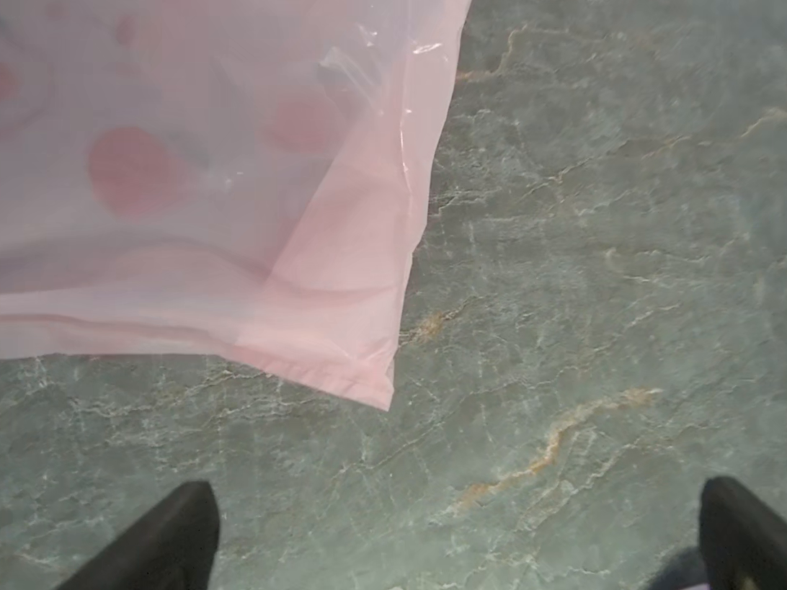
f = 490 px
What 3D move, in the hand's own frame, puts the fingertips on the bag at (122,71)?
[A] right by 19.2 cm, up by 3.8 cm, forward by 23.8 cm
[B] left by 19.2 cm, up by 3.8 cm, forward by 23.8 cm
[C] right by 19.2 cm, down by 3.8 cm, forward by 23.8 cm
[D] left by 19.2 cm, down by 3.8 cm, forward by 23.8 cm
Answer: [B] left by 19.2 cm, up by 3.8 cm, forward by 23.8 cm
